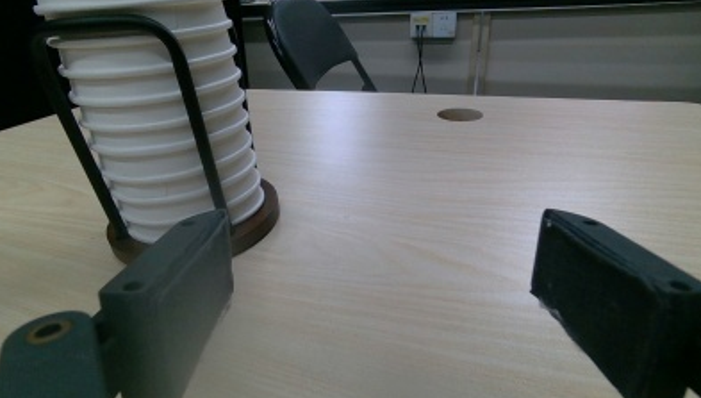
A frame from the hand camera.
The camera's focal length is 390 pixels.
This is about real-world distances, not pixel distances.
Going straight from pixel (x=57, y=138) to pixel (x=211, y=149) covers 36.5 cm.
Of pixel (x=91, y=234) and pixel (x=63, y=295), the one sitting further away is pixel (x=91, y=234).
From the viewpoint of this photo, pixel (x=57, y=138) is 44.9 cm away.
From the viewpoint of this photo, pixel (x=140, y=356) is 6.6 cm away.
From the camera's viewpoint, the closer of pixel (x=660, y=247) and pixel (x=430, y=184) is pixel (x=660, y=247).
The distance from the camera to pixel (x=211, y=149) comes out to 20.5 cm.
